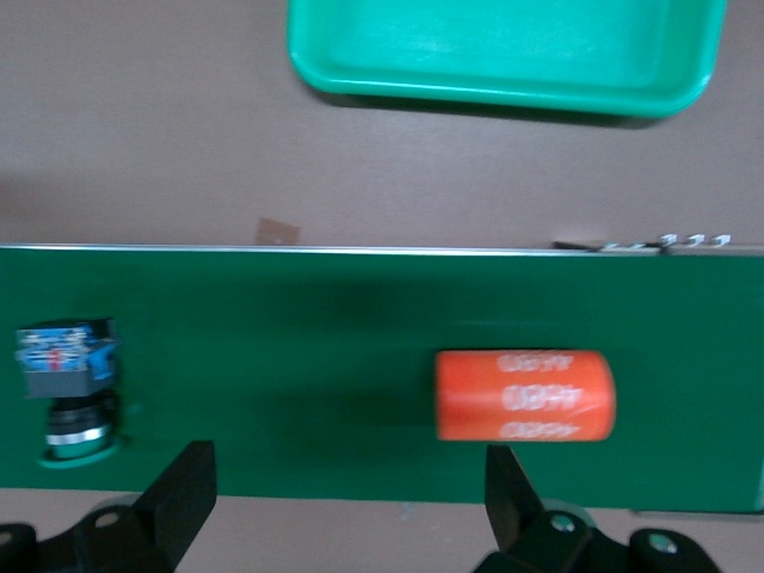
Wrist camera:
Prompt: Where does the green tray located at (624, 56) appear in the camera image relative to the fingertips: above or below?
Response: In the camera image, the green tray located at (624, 56) is above the fingertips.

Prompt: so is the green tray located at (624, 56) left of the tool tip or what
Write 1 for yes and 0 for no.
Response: 0

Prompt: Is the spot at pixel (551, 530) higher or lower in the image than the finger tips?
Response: In the image, the spot at pixel (551, 530) appears lower than the finger tips.

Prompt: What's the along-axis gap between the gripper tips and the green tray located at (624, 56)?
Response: The axial distance from the jaws to the green tray located at (624, 56) is 14.9 centimetres.

